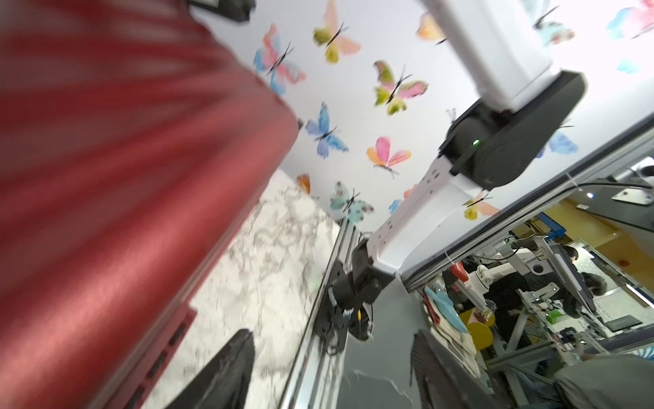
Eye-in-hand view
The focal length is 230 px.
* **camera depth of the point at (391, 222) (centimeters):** 36.8
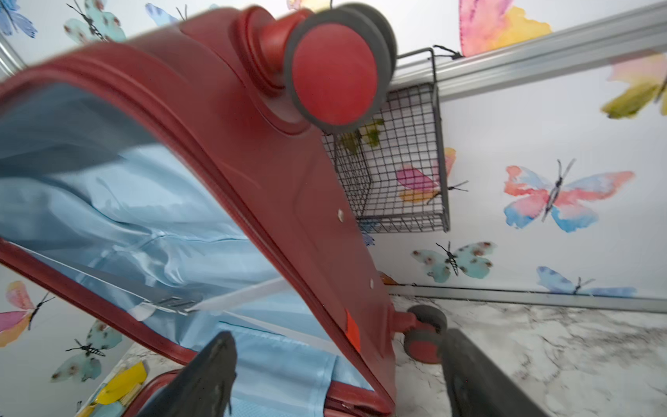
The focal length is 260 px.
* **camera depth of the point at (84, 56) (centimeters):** 9.5
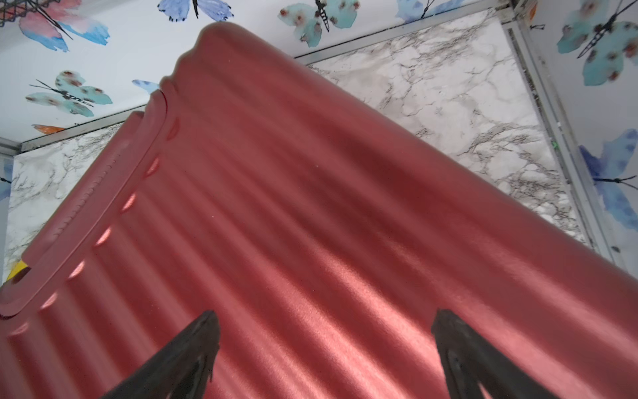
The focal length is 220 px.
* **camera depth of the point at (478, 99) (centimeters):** 39.0
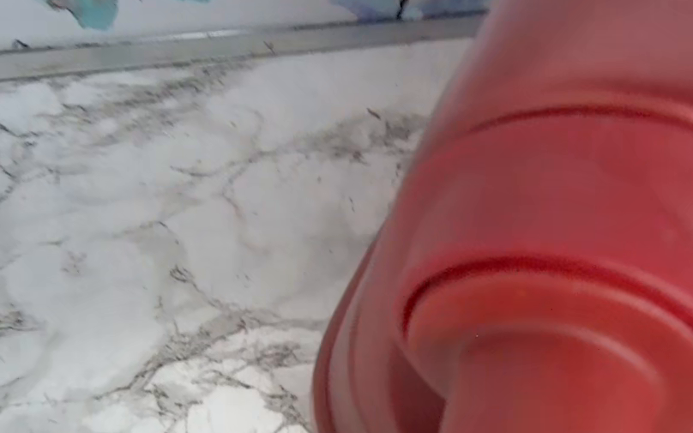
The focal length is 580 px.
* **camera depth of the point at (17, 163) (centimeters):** 42.5
